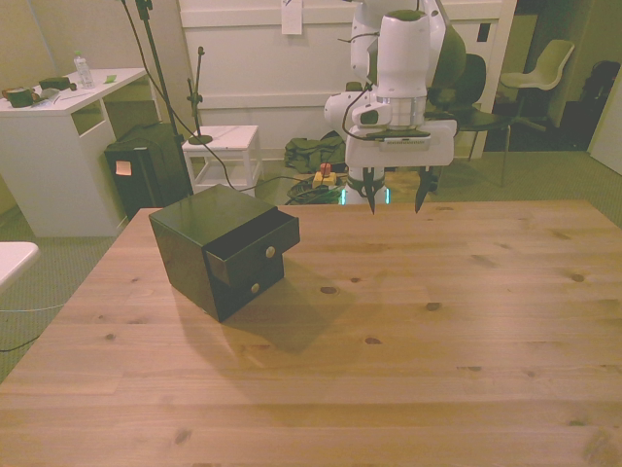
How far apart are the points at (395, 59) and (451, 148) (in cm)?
18.8
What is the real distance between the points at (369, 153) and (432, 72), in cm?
18.3
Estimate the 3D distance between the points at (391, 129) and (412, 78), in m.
0.09
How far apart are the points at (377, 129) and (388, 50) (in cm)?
12.6
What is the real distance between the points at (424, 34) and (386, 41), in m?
0.06
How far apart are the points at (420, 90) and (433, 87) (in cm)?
11.2
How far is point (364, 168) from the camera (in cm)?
71.8
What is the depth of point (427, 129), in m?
0.67
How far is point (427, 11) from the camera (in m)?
0.74
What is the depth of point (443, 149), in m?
0.69
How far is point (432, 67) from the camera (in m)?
0.68
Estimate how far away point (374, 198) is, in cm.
74.4
